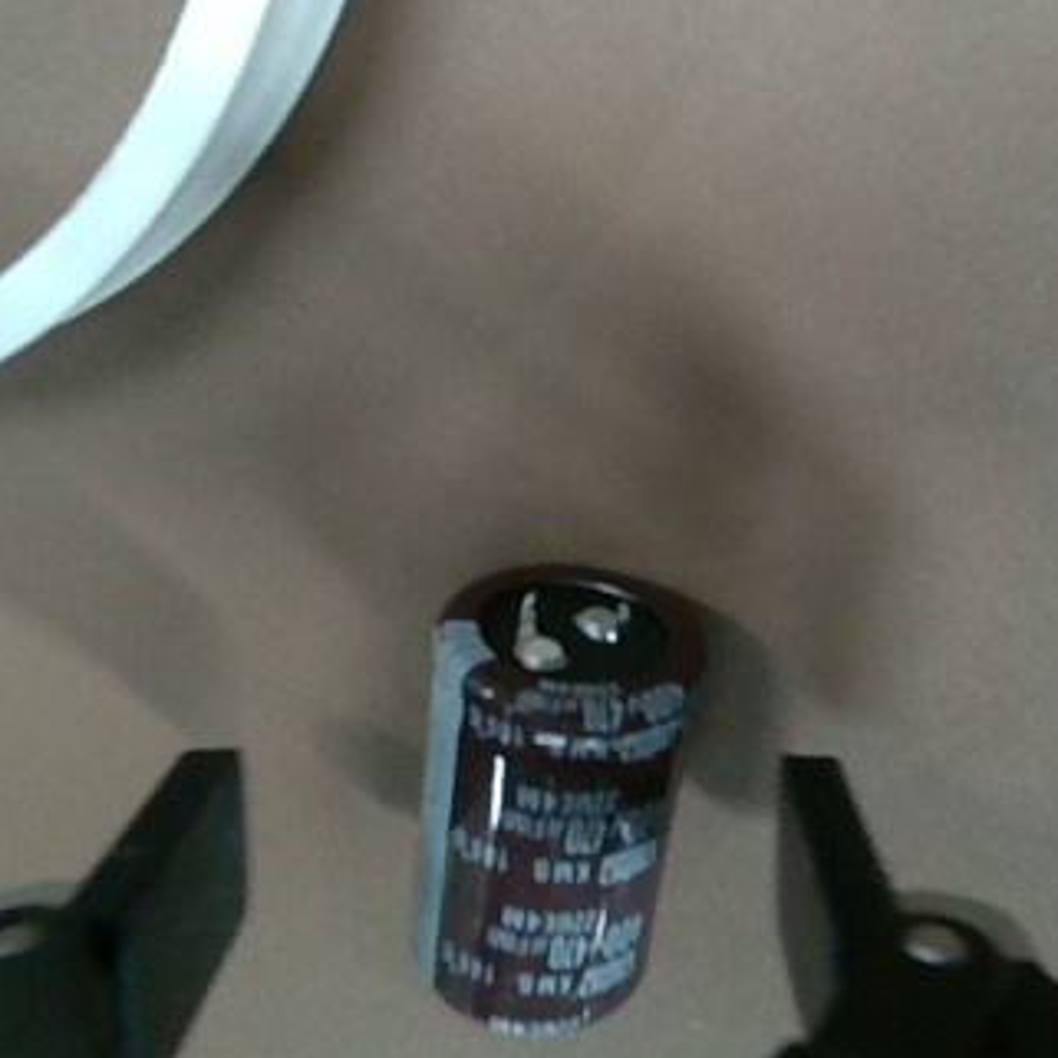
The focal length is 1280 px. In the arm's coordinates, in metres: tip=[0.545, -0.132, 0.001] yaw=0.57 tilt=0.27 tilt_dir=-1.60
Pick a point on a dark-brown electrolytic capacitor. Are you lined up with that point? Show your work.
Dark-brown electrolytic capacitor: pixel (561, 792)
Spot straight below the gripper: (507, 853)
Gap right in the image ~ 0.011 m
Gap up in the image ~ 0.027 m
Image right, in the arm's axes = (cos(yaw), sin(yaw)) = (cos(0.57), sin(0.57)) = (0.842, 0.540)
Image up, in the arm's axes = (-sin(yaw), cos(yaw)) = (-0.540, 0.842)
Move = gap right * image right + gap up * image up = 0.011 * (0.842, 0.540) + 0.027 * (-0.540, 0.842) = (-0.005, 0.029) m
Target = tip + move = (0.545, -0.132) + (-0.005, 0.029) = (0.540, -0.103) m
Distance to move = sqrt((-0.005)**2 + 0.029**2) = 0.029 m
Lined up (within 0.02 m)? 0.029 >= 0.02, so no
